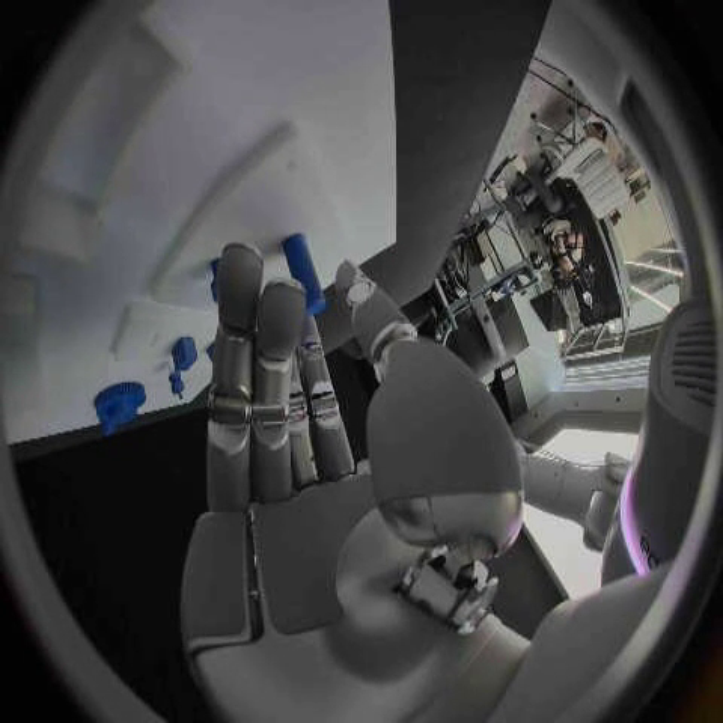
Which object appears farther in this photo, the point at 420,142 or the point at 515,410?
the point at 515,410

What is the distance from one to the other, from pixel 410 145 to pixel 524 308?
3.607 meters

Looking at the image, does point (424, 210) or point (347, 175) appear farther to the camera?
point (424, 210)

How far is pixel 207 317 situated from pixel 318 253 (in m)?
0.104

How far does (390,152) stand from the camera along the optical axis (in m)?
0.099

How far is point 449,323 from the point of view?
114.4cm

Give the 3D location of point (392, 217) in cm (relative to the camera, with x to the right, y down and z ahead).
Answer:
(3.4, -10.4, 16.7)

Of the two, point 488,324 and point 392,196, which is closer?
point 392,196

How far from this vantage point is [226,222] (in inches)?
3.30

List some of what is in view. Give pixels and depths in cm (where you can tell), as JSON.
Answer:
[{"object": "blue peg", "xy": [302, 270], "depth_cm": 11.7}, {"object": "gear", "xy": [119, 404]}]

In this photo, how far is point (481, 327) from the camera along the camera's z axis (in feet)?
3.809

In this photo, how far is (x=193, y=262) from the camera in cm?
9.0

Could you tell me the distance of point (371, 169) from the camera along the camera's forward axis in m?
0.106

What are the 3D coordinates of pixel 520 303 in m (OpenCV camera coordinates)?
(2.587, -0.717, 2.527)

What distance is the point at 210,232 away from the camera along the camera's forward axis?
0.082 metres

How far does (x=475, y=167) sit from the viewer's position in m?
0.139

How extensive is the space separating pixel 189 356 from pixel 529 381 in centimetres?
415.0

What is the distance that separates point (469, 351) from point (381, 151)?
1.348 metres
